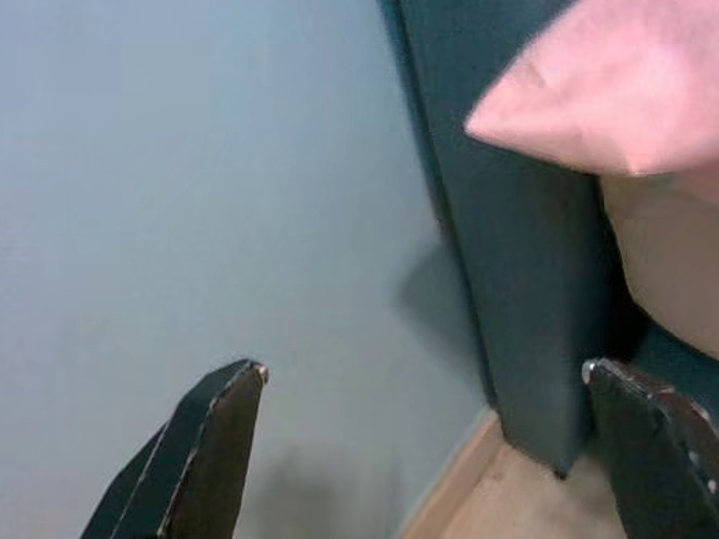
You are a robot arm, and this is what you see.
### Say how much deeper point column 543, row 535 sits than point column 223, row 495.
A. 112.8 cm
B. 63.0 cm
B

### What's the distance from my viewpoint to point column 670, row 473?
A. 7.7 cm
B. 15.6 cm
A

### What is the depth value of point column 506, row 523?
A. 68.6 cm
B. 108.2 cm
A

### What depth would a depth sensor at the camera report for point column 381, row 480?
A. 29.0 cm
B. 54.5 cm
B

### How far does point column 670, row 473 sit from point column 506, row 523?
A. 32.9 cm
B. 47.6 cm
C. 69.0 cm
C

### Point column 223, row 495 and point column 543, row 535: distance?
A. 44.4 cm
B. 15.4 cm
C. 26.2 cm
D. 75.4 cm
D

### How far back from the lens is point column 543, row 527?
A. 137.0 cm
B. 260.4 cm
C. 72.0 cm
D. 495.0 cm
C

